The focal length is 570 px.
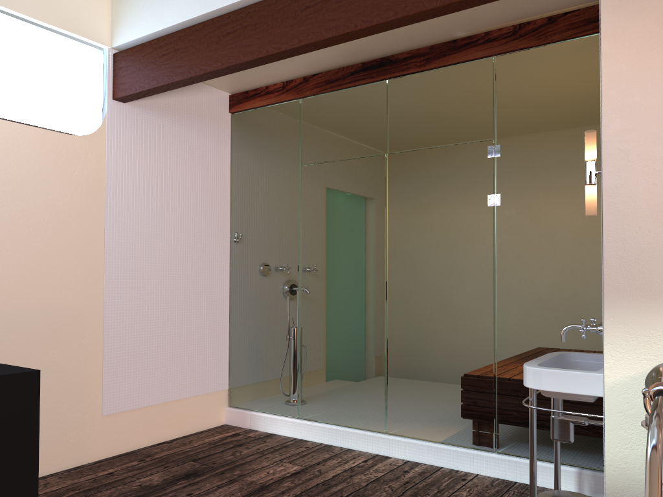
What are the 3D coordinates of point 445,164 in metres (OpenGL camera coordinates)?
(0.67, 0.64, -3.40)

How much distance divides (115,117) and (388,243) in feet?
6.15

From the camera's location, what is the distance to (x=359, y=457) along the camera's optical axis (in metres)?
3.56

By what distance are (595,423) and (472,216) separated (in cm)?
134

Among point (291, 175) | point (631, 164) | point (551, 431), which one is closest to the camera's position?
point (631, 164)

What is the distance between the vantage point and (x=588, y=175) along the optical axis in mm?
2223

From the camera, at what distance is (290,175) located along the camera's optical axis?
4058mm

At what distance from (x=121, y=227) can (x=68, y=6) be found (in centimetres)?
132

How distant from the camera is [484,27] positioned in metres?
3.27

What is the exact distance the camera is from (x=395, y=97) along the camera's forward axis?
11.9ft

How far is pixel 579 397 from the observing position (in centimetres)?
219

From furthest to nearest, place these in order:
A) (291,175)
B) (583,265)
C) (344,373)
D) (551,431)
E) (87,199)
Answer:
(291,175) → (344,373) → (87,199) → (583,265) → (551,431)

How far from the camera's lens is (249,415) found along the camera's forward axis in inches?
166

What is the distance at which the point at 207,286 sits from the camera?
4172 millimetres

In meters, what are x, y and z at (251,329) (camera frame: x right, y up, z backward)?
(-0.59, -0.43, -4.23)

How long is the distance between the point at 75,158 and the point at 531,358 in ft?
9.24

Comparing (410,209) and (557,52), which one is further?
(410,209)

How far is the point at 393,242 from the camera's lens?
357cm

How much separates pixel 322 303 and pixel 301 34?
5.77 feet

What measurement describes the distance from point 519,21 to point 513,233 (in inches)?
46.8

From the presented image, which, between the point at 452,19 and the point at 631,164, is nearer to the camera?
the point at 631,164

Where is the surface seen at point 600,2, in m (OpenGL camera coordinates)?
(0.95, 0.94, -2.02)

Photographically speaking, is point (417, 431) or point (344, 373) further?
point (344, 373)
